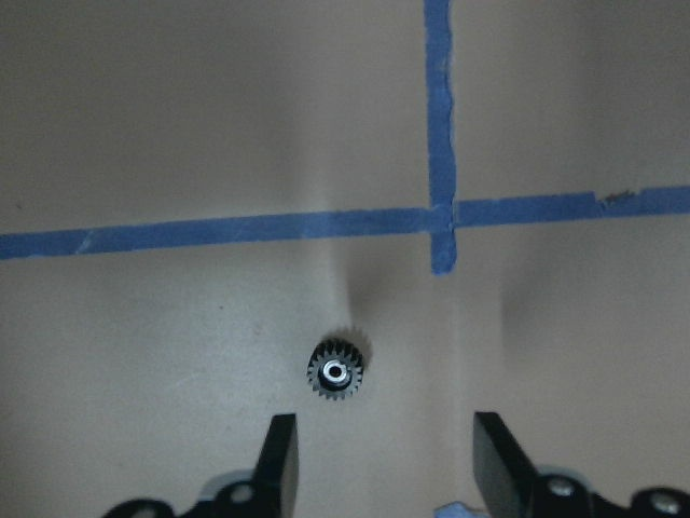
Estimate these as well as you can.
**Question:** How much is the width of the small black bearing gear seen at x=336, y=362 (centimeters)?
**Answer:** I'd say 2.2 centimeters.

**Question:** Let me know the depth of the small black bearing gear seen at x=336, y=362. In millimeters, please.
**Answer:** It's roughly 195 millimeters from the lens.

